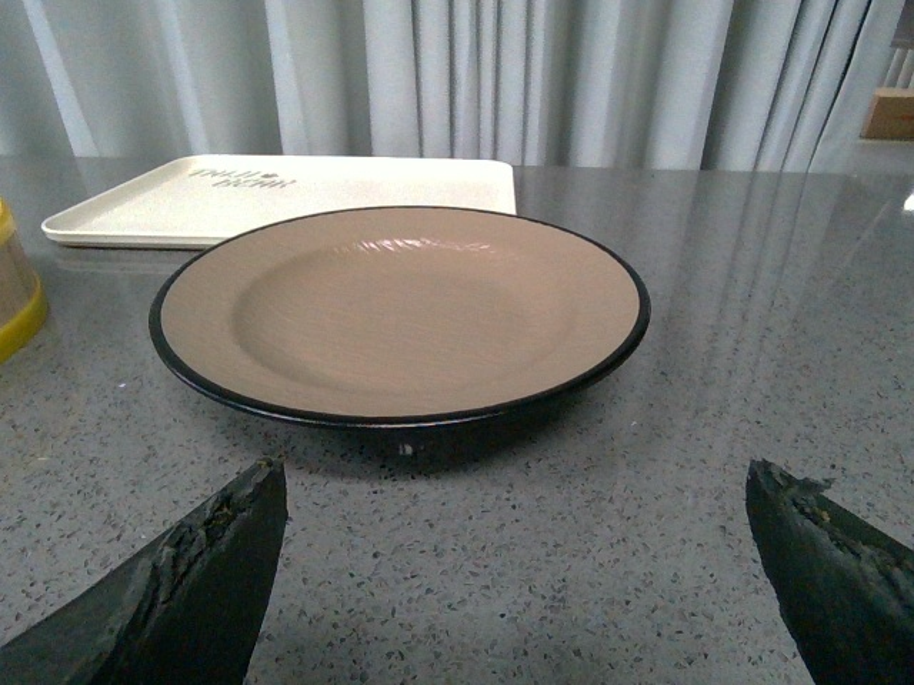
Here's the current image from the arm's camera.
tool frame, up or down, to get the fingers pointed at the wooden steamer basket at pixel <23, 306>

Down

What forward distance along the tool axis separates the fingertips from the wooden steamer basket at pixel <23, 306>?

20.9 cm

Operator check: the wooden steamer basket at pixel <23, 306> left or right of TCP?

Left

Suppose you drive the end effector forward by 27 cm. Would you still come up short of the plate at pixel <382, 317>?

No

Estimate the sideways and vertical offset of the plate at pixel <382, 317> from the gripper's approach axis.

Left 4.9 cm / down 6.9 cm

